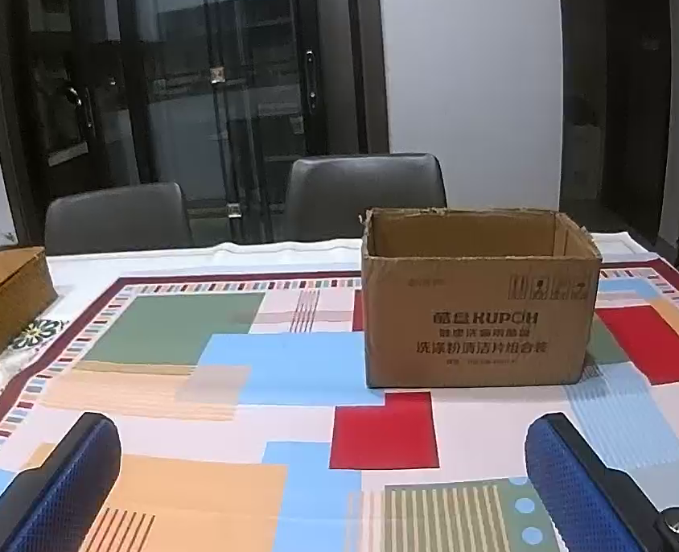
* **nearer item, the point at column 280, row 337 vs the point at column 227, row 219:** point at column 280, row 337
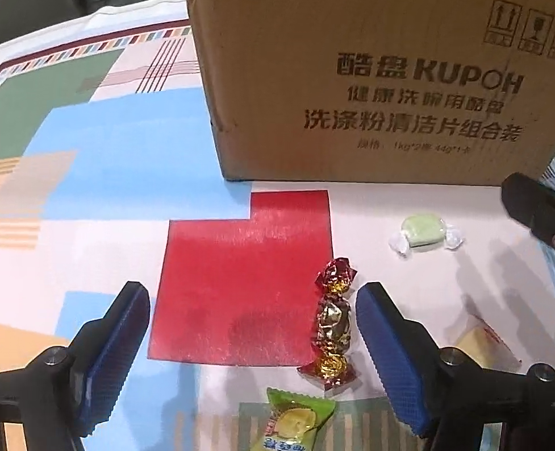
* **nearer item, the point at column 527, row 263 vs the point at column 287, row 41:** point at column 287, row 41
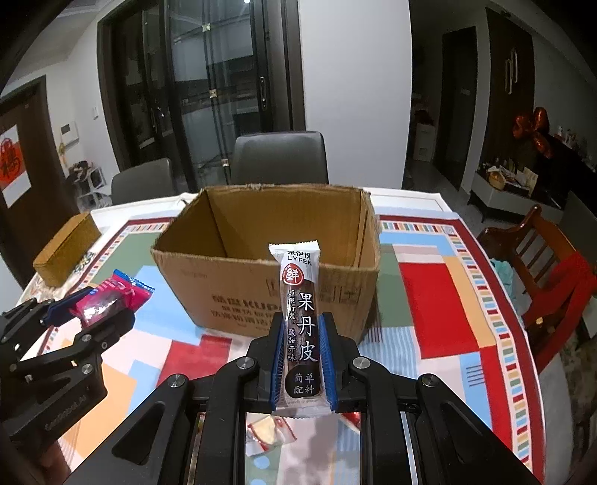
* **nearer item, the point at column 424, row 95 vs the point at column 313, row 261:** point at column 313, row 261
